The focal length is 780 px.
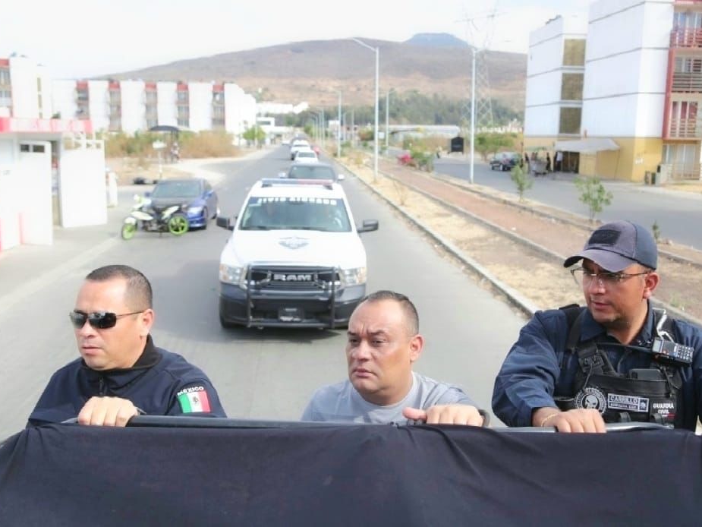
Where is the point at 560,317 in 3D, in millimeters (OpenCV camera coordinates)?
(836, 214, 3127)

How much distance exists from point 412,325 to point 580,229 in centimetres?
1973

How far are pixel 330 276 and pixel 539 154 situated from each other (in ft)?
207

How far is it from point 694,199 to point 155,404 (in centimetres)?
3645

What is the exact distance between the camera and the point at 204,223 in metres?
21.2

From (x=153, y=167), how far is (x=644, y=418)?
54899mm

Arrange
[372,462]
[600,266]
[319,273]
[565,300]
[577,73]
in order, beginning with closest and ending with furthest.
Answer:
1. [372,462]
2. [600,266]
3. [319,273]
4. [565,300]
5. [577,73]

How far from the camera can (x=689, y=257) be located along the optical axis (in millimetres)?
16410

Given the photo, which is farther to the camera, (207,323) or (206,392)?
(207,323)

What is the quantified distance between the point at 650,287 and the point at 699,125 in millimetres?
51291

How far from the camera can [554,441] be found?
2198mm

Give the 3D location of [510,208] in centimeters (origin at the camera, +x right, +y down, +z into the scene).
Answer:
(584, -202, 2869)

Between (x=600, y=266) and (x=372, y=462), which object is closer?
(x=372, y=462)

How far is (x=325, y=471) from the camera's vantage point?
2131 mm

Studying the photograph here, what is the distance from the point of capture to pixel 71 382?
121 inches

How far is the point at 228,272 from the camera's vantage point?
955cm

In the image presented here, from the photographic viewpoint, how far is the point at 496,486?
2121mm

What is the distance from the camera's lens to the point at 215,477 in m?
2.12

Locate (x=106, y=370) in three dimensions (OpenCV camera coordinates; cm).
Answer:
(-95, 42, 304)

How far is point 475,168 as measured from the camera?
65.7m

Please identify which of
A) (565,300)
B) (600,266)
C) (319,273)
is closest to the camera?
(600,266)

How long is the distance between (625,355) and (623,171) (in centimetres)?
5333

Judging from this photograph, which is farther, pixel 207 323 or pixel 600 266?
pixel 207 323
